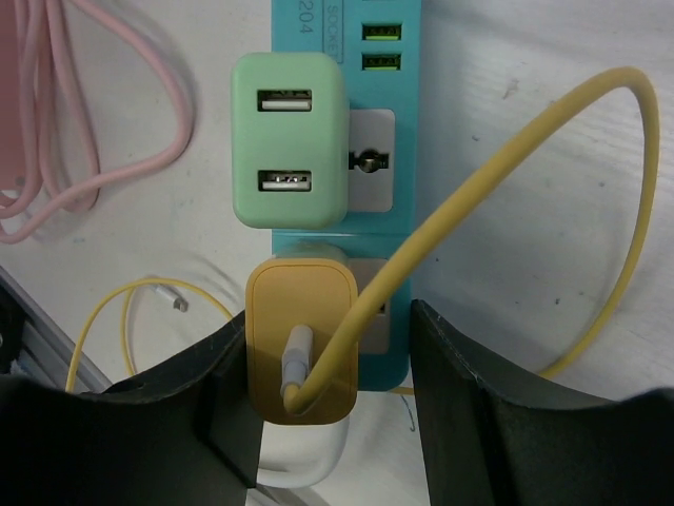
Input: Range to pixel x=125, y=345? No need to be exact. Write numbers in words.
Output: Two hundred eighty-two millimetres.
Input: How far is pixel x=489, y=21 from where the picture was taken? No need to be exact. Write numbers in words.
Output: One hundred forty-six millimetres.
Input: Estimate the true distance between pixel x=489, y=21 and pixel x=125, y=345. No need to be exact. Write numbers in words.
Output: Two hundred eighty-three millimetres.
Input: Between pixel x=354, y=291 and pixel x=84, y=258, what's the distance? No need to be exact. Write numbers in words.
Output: Two hundred seventy-two millimetres.
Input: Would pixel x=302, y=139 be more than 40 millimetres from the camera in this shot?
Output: Yes.
